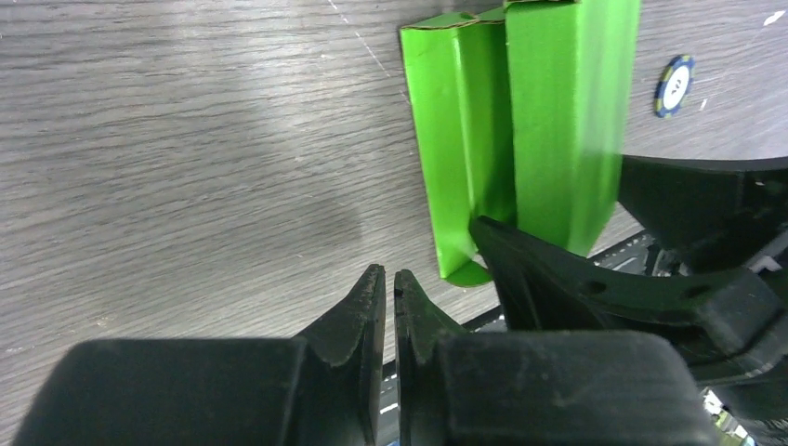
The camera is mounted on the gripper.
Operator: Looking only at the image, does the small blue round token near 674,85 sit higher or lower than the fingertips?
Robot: higher
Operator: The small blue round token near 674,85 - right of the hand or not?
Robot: yep
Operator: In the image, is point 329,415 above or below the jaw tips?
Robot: below
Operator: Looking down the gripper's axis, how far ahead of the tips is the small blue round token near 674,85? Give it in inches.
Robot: 6.0 in
